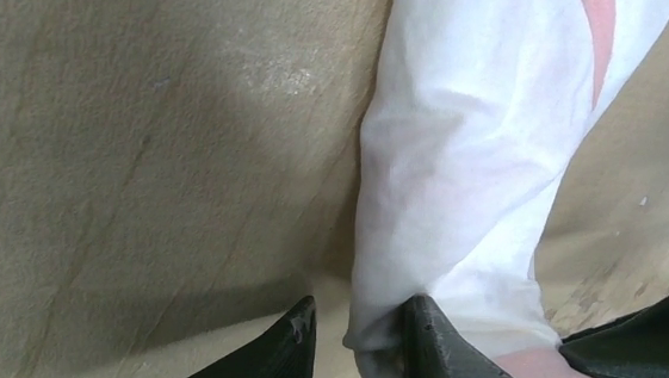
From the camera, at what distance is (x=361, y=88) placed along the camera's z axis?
12.3cm

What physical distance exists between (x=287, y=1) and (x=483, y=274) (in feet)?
0.310

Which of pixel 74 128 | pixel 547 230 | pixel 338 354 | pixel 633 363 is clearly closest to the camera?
pixel 74 128

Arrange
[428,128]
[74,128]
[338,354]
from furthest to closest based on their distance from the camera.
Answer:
[338,354] > [428,128] > [74,128]

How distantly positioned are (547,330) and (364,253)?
0.233 ft

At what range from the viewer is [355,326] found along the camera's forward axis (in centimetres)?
14.4

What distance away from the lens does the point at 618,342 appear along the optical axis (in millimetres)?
155

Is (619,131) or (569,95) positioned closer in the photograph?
(569,95)

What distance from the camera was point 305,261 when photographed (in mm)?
145

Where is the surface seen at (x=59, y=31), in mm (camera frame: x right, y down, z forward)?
(-44, -25, 89)

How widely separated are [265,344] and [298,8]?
0.222ft

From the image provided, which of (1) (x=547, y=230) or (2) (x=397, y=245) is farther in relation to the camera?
(1) (x=547, y=230)

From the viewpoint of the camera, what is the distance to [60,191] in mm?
103

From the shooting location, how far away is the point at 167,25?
0.316 ft

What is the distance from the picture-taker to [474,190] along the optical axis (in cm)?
13.0

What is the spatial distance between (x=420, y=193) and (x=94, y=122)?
0.232 feet

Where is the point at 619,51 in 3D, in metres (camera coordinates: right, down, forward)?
(0.081, -0.039, 0.139)

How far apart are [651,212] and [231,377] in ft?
0.815

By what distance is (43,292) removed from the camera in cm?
11.3

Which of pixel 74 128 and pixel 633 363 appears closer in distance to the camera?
pixel 74 128

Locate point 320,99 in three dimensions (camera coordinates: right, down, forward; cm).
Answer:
(-0.3, -2.0, 11.9)

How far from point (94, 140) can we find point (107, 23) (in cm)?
2.2

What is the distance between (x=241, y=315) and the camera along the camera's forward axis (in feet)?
0.475
